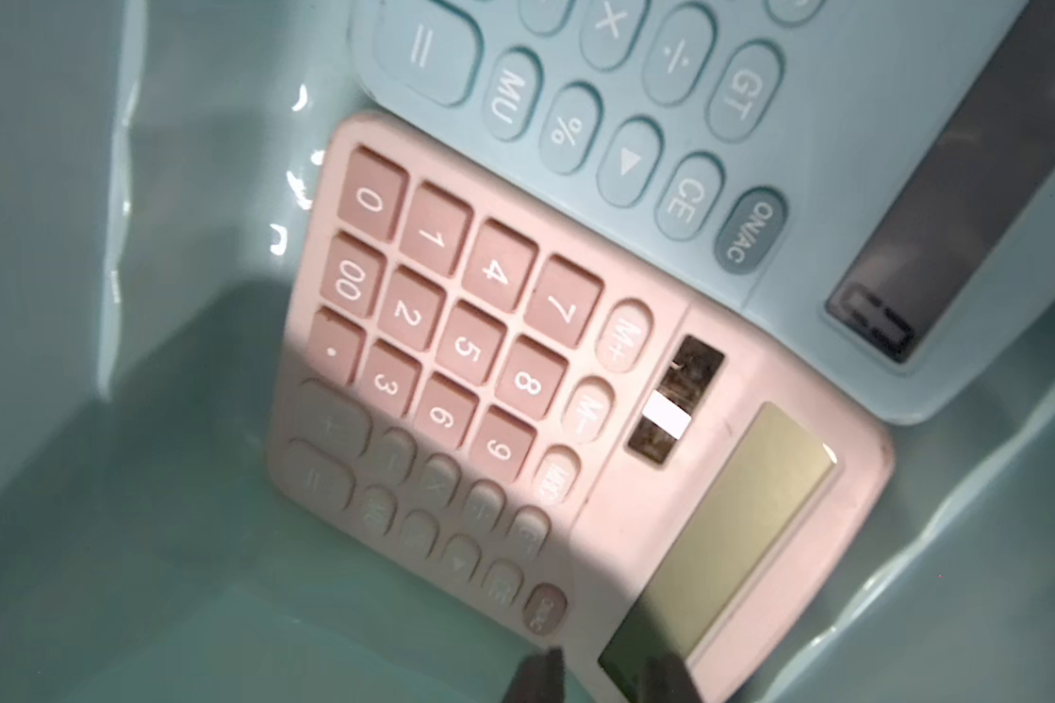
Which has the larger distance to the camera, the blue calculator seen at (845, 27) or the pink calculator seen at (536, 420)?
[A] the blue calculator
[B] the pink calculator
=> B
